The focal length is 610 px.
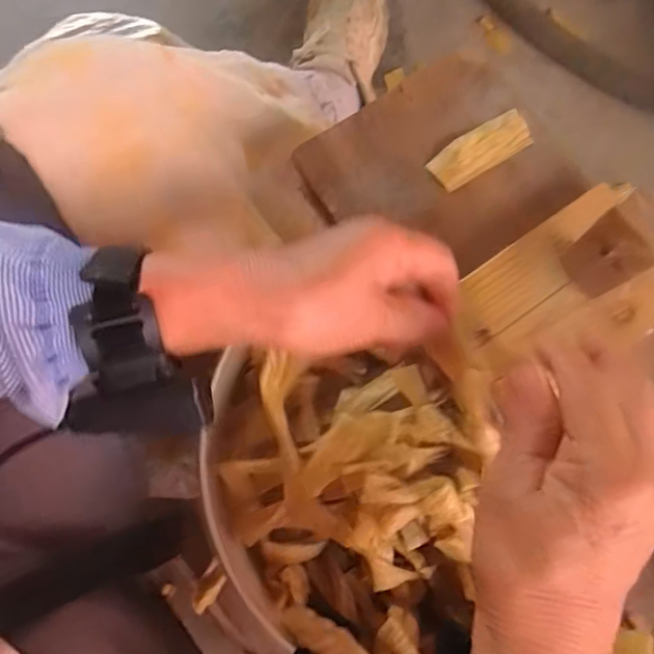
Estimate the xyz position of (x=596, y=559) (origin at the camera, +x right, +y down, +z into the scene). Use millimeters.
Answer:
(103, 89, 232)

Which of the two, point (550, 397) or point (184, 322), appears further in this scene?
point (184, 322)

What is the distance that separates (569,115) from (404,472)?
2.019 feet

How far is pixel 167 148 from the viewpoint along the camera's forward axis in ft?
1.202

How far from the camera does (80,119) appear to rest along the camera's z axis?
331mm

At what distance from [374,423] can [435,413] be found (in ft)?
0.135

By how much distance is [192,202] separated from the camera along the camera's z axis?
393 mm

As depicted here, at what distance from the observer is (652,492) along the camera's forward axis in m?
0.226

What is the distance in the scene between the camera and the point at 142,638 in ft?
1.089

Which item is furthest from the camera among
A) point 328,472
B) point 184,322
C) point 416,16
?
point 416,16

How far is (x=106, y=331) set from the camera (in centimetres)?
27.4

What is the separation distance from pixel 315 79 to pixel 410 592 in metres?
0.497

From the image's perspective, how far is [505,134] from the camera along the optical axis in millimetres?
424

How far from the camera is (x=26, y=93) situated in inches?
12.88

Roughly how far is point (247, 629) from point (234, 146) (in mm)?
476

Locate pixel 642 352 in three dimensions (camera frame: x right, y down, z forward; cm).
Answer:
(19.9, 1.6, 38.3)

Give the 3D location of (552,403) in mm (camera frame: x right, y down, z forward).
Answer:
(95, 32, 254)

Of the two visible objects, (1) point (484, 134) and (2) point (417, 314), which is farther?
(1) point (484, 134)

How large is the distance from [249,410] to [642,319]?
0.273 m

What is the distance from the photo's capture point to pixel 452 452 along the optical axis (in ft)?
1.318

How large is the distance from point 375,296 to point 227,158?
198 millimetres

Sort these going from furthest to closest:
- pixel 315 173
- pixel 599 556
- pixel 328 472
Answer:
pixel 315 173 > pixel 328 472 > pixel 599 556

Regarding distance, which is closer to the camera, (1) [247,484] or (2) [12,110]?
(2) [12,110]
